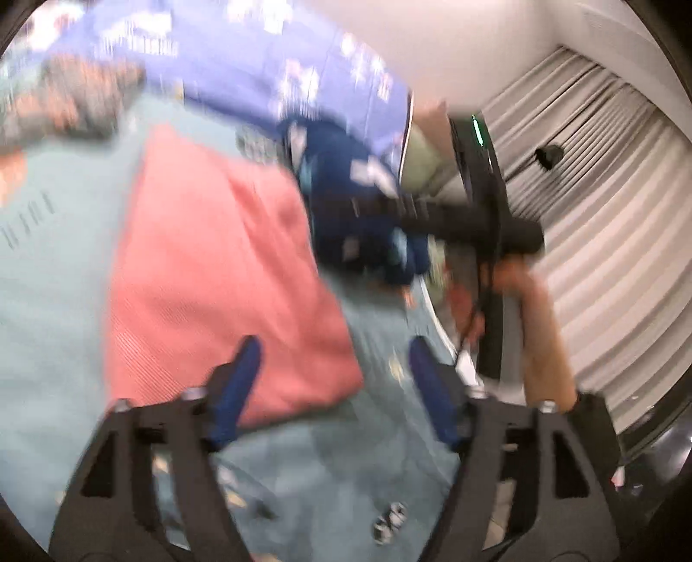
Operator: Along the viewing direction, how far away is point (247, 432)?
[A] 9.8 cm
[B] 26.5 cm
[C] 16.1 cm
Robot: [C]
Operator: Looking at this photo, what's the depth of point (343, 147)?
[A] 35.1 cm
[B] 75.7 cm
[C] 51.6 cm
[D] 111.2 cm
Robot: [A]
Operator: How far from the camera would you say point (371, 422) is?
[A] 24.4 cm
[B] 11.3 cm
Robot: [A]
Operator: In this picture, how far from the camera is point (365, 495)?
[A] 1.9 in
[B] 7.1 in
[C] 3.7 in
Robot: [B]
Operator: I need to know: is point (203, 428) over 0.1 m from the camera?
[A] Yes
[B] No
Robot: [B]
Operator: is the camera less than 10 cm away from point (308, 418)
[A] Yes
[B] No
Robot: [B]
